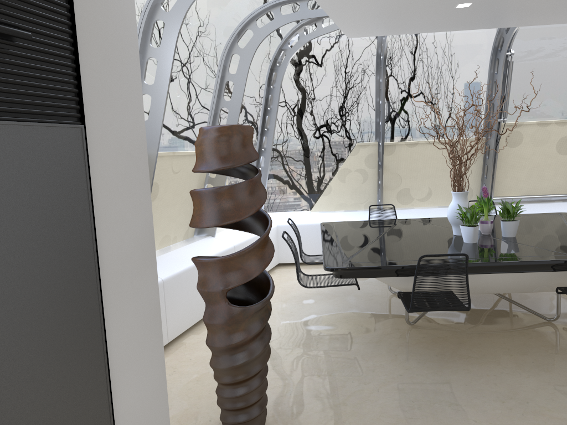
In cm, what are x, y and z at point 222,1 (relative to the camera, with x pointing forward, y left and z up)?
(463, 57, 199)

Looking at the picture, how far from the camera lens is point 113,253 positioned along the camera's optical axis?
2.07 meters

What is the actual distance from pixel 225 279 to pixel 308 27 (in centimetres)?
443

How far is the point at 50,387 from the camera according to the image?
1.71 metres

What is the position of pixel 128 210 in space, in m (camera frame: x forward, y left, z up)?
(2.18, 0.69, 0.01)

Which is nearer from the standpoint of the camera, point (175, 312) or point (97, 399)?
point (97, 399)

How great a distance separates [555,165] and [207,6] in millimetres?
5463

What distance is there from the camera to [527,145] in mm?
7028

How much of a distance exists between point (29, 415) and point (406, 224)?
15.3ft

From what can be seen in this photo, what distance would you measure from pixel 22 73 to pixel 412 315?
4149 millimetres

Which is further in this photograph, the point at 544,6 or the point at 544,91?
the point at 544,91

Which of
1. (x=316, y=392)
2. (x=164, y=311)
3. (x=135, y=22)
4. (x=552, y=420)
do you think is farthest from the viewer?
(x=164, y=311)

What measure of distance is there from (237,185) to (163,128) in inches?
89.0

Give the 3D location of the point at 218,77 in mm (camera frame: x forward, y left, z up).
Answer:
(5428, 719, 1496)

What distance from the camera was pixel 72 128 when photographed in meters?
1.82

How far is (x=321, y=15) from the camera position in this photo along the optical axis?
199 inches

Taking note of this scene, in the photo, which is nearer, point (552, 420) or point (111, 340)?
point (111, 340)

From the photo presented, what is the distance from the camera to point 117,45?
2.11 m

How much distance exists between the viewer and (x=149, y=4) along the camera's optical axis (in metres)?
3.87

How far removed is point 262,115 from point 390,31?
2.31 metres

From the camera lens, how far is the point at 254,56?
241 inches

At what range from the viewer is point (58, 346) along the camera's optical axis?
1748 millimetres

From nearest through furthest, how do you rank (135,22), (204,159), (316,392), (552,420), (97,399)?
(97,399) < (135,22) < (204,159) < (552,420) < (316,392)
